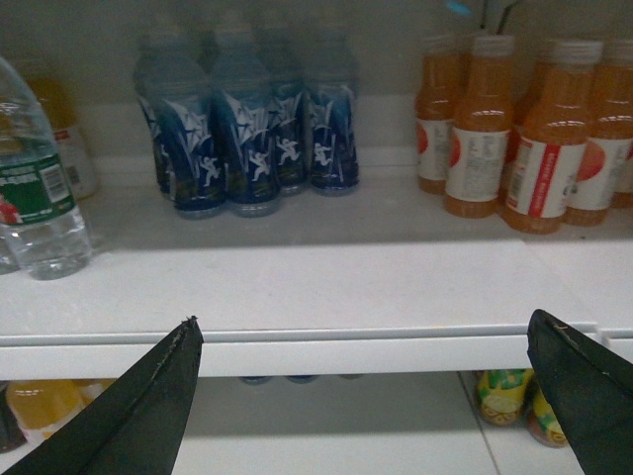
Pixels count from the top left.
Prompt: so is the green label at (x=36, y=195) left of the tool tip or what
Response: Yes

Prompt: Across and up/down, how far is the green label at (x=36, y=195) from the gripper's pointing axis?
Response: 10.3in to the left and 2.6in down

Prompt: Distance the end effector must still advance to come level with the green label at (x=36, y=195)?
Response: Roughly 9.8in

